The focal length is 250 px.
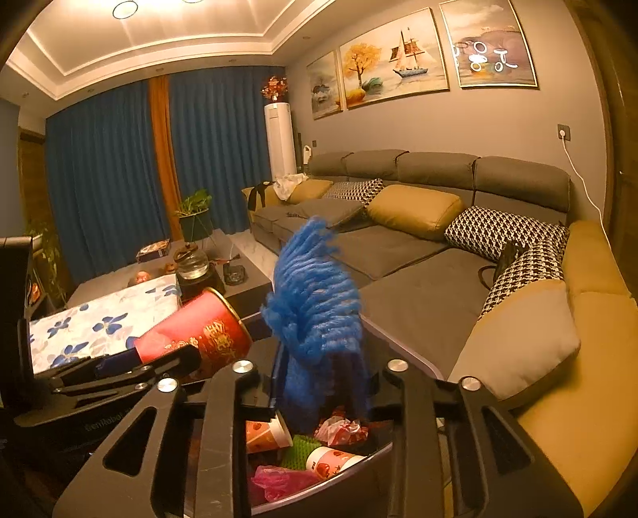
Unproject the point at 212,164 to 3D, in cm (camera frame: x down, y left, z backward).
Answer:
(-128.0, 139.0, -288.3)

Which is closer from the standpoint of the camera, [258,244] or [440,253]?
[440,253]

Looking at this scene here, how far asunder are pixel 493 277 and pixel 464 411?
3.365ft

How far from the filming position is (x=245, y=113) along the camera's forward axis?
284.8 cm

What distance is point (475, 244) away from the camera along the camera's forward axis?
1.018 m

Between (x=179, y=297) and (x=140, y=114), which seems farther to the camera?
(x=140, y=114)

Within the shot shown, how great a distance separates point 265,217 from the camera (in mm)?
2213

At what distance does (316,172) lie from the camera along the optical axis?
8.790ft

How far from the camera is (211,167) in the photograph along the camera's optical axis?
289.0cm

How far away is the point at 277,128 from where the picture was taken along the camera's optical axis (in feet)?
9.296

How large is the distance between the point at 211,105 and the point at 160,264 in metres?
2.506

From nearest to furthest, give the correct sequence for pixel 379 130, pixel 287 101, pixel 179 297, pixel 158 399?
pixel 158 399, pixel 179 297, pixel 379 130, pixel 287 101

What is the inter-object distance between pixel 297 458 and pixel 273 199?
8.528ft

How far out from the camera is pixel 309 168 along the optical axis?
2.815m

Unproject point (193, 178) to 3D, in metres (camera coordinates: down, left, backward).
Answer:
(-1.082, 1.623, -2.809)

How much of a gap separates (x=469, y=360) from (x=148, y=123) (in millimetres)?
3594

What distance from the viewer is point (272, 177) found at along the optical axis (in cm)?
322.8

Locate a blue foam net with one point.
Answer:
(319, 315)
